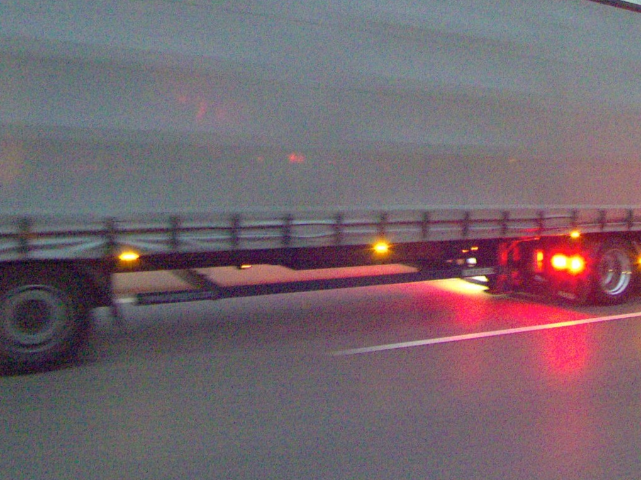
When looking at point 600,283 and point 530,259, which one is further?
point 600,283

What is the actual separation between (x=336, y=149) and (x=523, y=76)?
8.54 feet

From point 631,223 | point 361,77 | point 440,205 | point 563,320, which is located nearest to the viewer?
point 361,77

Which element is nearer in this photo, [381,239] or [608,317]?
[381,239]

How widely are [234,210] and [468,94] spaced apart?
2895 mm

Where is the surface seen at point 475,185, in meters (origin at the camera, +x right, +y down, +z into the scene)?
(1.76, -0.58, 6.82)

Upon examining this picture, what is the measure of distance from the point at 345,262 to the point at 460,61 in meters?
2.49

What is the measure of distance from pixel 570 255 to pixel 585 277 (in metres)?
0.46

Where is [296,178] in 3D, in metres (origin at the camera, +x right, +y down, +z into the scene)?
(-0.22, -0.57, 6.00)

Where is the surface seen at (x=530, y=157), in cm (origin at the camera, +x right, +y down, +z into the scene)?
(249, -93, 707)

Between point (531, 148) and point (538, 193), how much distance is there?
0.53m

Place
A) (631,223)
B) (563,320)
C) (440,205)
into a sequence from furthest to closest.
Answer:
(631,223), (563,320), (440,205)

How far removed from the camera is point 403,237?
660 centimetres

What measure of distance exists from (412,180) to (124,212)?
2847mm

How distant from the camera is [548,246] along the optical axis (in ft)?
24.1

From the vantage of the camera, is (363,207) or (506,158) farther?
(506,158)

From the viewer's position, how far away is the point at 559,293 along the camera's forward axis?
7669 mm

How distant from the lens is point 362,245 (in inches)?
248

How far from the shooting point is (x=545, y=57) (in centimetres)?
709

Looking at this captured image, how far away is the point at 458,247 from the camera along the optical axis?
7.64m

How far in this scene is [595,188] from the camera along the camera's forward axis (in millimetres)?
7543

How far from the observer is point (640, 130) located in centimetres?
790

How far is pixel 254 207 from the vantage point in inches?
229
